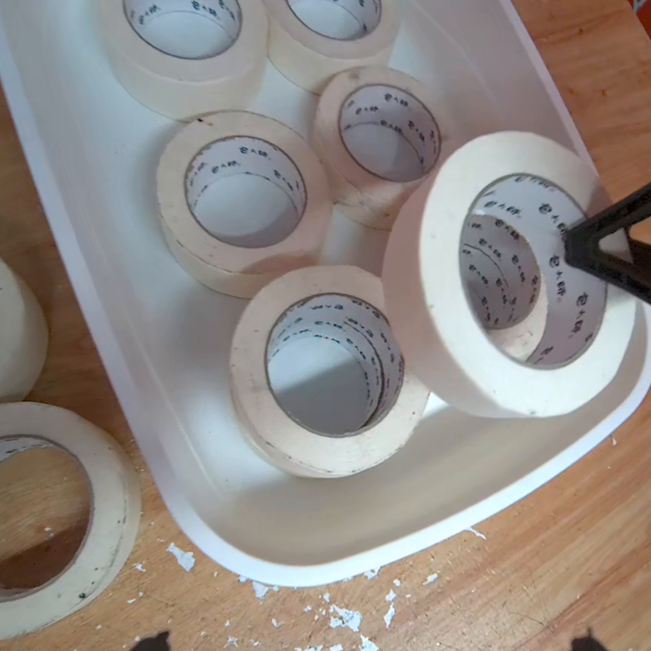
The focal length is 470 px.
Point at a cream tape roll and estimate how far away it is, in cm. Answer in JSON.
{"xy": [516, 179], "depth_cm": 22.2}
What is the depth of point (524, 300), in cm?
27.8
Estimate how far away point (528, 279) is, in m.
0.27
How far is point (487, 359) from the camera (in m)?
0.20
